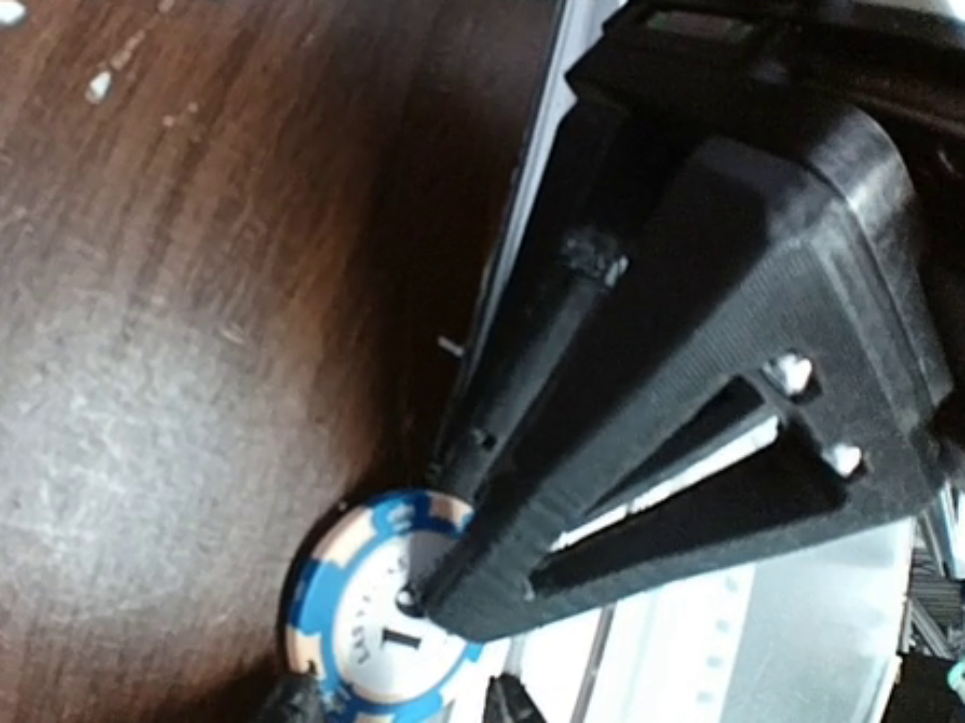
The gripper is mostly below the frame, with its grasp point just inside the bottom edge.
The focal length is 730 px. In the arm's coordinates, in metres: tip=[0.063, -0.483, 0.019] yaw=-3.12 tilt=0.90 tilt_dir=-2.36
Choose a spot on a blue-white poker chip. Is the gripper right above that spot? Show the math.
Blue-white poker chip: at (387, 670)
Where the gripper would land: (367, 691)
Error right in the image ≈ 0.004 m
Error up in the image ≈ 0.002 m
Image right, in the arm's axes = (cos(yaw), sin(yaw)) = (cos(-3.12), sin(-3.12)) = (-1.000, -0.022)
Image up, in the arm's axes = (-sin(yaw), cos(yaw)) = (0.022, -1.000)
Move = error right × image right + error up × image up = 0.004 × (-1.000, -0.022) + 0.002 × (0.022, -1.000) = (-0.004, -0.002) m
New position = tip + move = (0.063, -0.483) + (-0.004, -0.002) = (0.059, -0.485) m
Distance to move = √((-0.004)² + (-0.002)²) = 0.004 m
Lined up (within 0.02 m)? 0.004 < 0.02, so yes
